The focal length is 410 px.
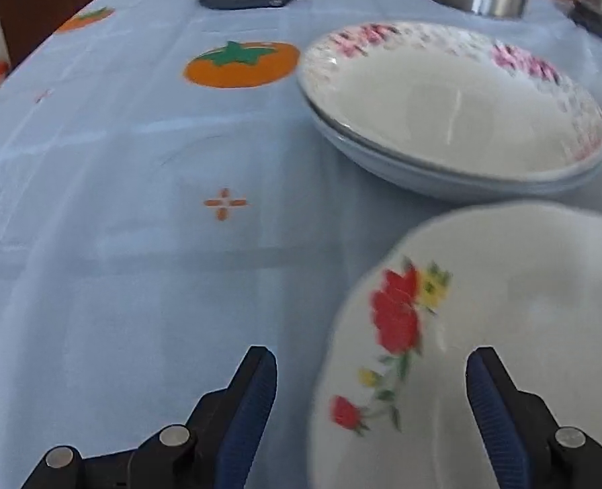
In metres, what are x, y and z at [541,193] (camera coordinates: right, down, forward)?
(0.099, -0.022, 0.151)

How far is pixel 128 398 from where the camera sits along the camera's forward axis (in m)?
0.13

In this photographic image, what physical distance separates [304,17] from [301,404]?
0.36 meters

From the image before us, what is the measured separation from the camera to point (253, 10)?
1.263 feet

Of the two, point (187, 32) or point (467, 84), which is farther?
point (187, 32)

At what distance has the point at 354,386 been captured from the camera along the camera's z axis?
0.356ft

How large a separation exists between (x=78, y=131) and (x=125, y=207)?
0.333ft

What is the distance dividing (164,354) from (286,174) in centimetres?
10.6

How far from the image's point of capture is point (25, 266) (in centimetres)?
17.1

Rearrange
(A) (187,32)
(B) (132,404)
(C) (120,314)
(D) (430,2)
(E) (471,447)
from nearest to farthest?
(E) (471,447)
(B) (132,404)
(C) (120,314)
(A) (187,32)
(D) (430,2)

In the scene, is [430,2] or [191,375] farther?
[430,2]

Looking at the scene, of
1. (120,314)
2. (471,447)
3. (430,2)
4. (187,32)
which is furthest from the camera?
(430,2)

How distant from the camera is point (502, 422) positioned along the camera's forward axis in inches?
3.06

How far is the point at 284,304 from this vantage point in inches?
6.09

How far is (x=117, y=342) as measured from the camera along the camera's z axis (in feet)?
0.48

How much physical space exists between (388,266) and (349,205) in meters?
0.06

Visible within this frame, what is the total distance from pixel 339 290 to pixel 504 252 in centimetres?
6.5

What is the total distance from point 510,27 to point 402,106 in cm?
26.8

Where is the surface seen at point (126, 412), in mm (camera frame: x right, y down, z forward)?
(-63, 57, 127)

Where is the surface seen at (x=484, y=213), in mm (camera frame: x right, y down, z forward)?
(69, -12, 145)

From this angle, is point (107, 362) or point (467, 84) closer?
point (107, 362)

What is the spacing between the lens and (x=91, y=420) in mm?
125

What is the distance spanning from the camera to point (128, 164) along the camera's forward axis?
216mm
